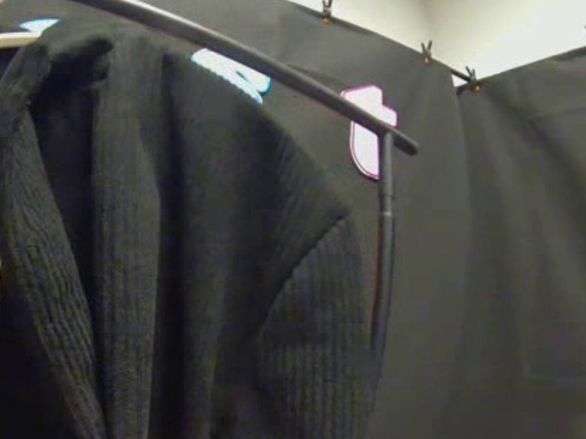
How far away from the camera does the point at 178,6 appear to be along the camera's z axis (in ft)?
3.580

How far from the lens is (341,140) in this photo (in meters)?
1.202

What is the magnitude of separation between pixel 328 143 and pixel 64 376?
1.114m

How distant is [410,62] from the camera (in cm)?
147.6

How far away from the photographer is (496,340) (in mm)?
1201

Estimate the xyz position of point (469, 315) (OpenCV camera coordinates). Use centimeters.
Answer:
(56.5, 30.4, 129.9)

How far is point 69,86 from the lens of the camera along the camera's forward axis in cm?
16.9

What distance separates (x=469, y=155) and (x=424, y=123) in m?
0.223

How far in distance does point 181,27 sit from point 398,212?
1.016 m

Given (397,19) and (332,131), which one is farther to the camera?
(397,19)

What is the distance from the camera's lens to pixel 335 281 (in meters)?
0.179

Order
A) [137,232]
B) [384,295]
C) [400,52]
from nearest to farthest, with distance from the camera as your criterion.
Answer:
1. [137,232]
2. [384,295]
3. [400,52]

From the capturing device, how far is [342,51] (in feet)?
4.343

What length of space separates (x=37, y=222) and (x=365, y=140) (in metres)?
1.181

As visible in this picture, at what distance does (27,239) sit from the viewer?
118 millimetres

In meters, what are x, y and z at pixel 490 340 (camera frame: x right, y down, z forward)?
(0.616, 0.367, 1.214)

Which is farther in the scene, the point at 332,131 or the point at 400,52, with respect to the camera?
the point at 400,52

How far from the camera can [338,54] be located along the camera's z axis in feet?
4.298

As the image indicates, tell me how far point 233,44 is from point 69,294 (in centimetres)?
30.4

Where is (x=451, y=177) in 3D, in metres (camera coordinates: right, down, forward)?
(0.524, -0.156, 1.406)

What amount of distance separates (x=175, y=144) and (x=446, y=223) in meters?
1.272

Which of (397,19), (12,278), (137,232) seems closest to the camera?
(12,278)

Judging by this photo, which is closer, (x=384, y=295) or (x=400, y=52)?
(x=384, y=295)
